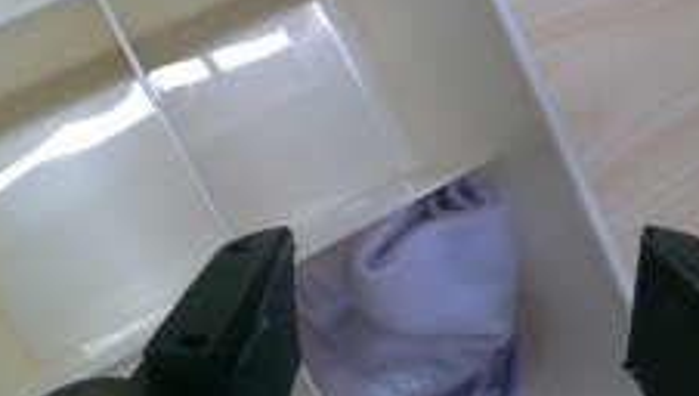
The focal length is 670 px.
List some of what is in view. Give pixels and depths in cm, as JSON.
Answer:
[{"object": "crumpled lilac cloth", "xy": [434, 329], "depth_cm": 14.9}]

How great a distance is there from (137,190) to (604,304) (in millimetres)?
116

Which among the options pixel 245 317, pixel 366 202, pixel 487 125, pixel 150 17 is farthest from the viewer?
pixel 366 202

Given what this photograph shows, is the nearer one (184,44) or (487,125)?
(487,125)

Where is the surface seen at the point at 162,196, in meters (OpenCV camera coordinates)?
(-0.047, 0.000, 0.176)

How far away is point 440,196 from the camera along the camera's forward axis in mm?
153

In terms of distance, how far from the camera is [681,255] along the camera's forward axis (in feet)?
0.28

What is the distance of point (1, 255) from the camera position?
16.8 centimetres

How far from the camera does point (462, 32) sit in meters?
0.13

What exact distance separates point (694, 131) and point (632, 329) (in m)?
0.14

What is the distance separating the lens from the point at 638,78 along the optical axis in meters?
0.21

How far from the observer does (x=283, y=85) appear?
7.21 inches

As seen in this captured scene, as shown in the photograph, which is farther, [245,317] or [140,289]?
[140,289]

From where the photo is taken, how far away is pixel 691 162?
21.3cm

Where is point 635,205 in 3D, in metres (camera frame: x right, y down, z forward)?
(0.091, 0.002, 0.208)

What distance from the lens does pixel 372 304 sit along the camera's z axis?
0.474 ft

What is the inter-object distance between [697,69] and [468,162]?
0.11m

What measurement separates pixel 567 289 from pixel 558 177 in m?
0.03
